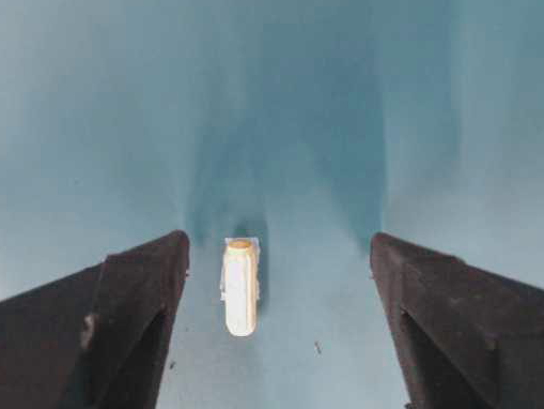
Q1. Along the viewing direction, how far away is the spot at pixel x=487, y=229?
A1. The spot at pixel x=487, y=229 appears at a camera distance of 7 inches.

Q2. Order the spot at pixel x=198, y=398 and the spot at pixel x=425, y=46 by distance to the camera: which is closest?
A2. When the spot at pixel x=198, y=398 and the spot at pixel x=425, y=46 are compared by distance to the camera, the closer is the spot at pixel x=425, y=46.

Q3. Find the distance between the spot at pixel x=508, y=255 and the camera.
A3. The distance from the camera to the spot at pixel x=508, y=255 is 7 inches.

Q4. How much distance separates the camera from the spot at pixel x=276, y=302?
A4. The photo places the spot at pixel x=276, y=302 at a depth of 7 inches.

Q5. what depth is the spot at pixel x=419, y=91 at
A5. From the viewpoint of this photo, the spot at pixel x=419, y=91 is 6 inches away.

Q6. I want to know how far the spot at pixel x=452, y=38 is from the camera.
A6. Along the camera's viewing axis, the spot at pixel x=452, y=38 is 6 inches out.

